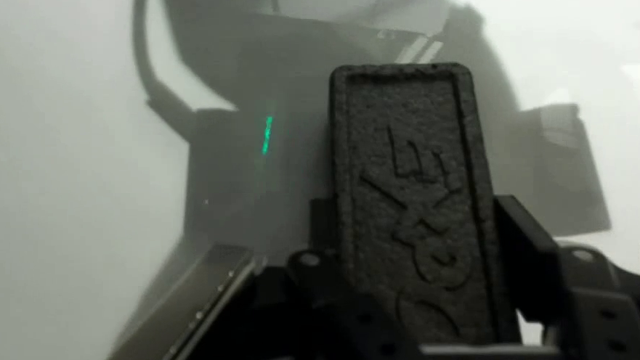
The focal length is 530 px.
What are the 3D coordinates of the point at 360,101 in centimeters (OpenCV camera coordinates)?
(1.2, -2.3, 15.9)

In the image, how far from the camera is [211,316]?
10.2 centimetres

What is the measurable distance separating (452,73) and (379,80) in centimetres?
2.3

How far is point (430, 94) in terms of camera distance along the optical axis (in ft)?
0.525

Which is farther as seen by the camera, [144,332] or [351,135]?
[351,135]

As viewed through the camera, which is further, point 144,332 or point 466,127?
point 466,127

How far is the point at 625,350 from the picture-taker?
0.288ft

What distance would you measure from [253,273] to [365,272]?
0.033 meters

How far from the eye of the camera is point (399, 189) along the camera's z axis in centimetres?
14.5

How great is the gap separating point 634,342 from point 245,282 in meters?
0.073

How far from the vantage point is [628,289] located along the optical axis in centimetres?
12.1

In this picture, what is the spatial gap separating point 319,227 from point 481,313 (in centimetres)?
4.8

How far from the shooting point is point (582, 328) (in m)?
0.093

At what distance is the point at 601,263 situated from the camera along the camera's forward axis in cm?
12.3

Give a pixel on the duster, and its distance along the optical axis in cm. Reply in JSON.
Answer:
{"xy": [407, 139], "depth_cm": 15.2}

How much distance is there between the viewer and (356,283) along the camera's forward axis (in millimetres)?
137

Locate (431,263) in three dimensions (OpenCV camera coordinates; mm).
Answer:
(29, 21, 137)
